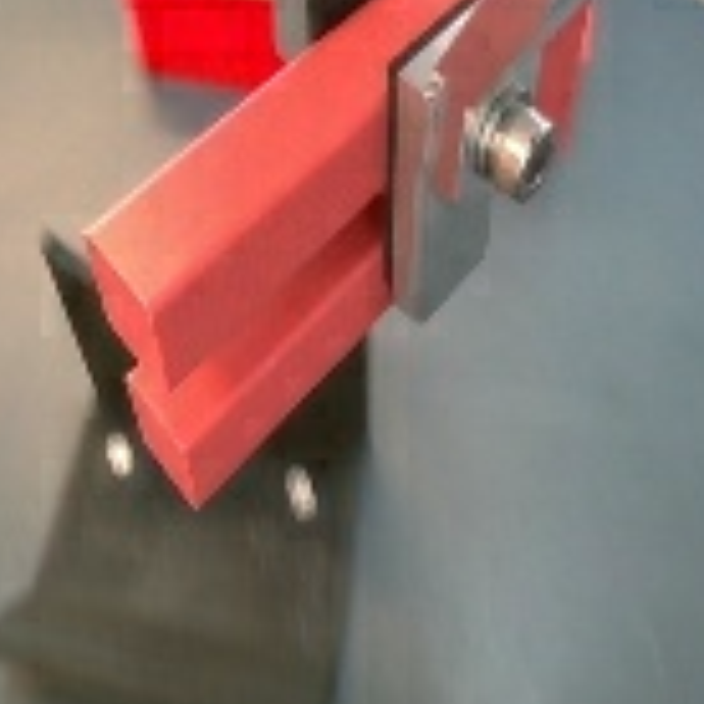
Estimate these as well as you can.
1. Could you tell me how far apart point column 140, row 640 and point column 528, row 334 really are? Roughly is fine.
~8 inches.
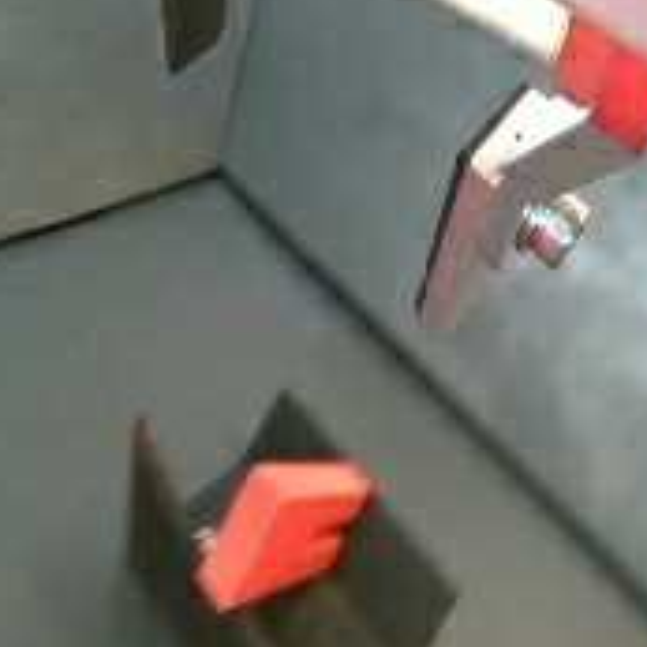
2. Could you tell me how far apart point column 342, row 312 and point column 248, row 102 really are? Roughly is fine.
~7 inches.
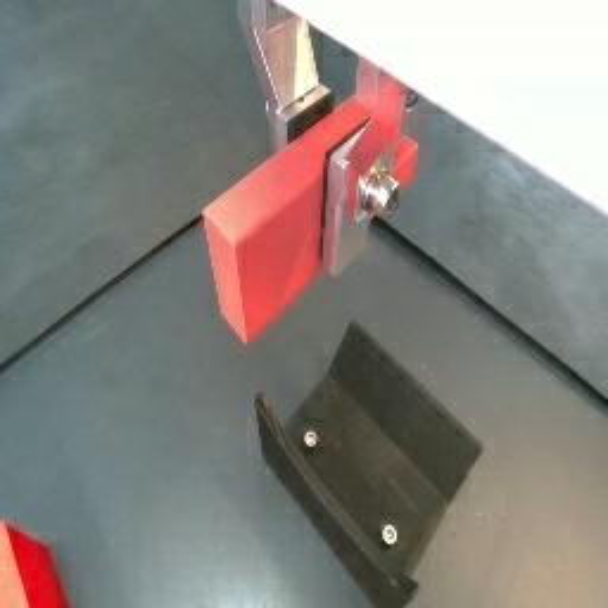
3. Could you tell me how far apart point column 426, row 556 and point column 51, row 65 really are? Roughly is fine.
~17 inches.
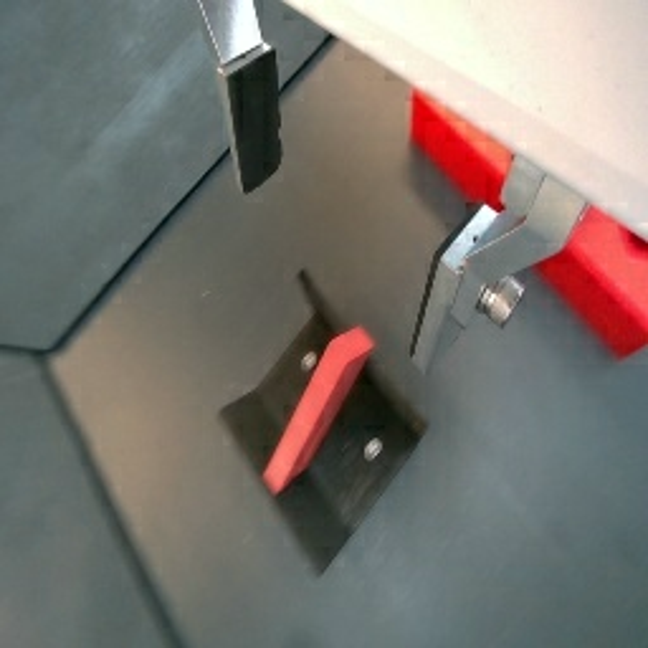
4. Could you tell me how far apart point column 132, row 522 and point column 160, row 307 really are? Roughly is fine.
~6 inches.
